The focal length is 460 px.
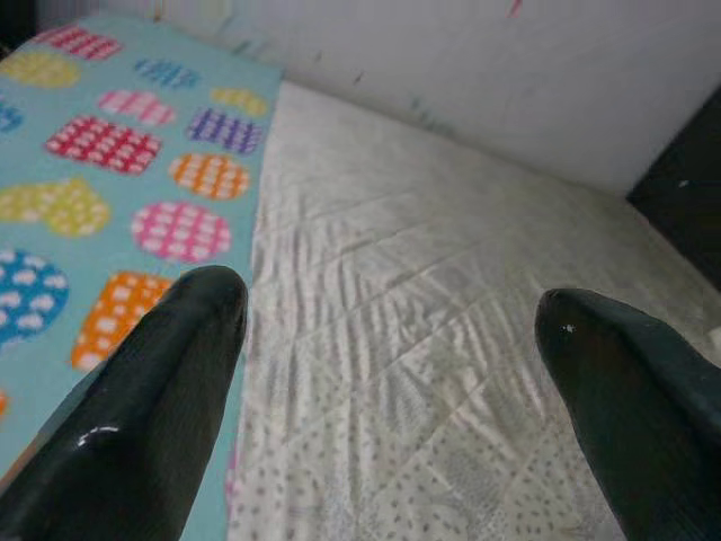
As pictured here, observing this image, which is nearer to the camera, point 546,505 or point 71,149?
point 546,505

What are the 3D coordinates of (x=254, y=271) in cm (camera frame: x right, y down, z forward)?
(-14.5, -0.1, 60.4)

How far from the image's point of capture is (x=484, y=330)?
2.298 feet

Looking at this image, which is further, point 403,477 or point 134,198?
point 134,198

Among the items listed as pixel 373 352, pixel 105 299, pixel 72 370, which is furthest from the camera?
pixel 373 352

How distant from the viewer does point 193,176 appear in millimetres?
707

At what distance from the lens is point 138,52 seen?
0.938m

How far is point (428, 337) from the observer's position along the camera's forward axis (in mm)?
639

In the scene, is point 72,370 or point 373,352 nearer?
point 72,370

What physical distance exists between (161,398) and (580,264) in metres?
1.104

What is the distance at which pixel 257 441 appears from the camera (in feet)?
1.413

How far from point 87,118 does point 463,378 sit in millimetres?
682

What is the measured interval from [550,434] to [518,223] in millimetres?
593

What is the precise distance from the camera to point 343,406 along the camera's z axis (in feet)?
1.630

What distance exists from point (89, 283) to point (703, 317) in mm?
1271

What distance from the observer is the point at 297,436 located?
451mm

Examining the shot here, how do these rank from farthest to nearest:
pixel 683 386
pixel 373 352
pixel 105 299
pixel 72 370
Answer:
1. pixel 373 352
2. pixel 105 299
3. pixel 72 370
4. pixel 683 386

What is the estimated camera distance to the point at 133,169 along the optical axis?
0.661 metres

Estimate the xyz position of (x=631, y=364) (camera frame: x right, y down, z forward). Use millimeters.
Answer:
(41, 14, 71)

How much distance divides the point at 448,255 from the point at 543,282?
0.701 feet

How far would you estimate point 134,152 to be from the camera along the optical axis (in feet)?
2.270

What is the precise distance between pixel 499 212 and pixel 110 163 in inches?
31.55

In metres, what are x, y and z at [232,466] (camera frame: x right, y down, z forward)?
(-0.116, 0.171, 0.404)
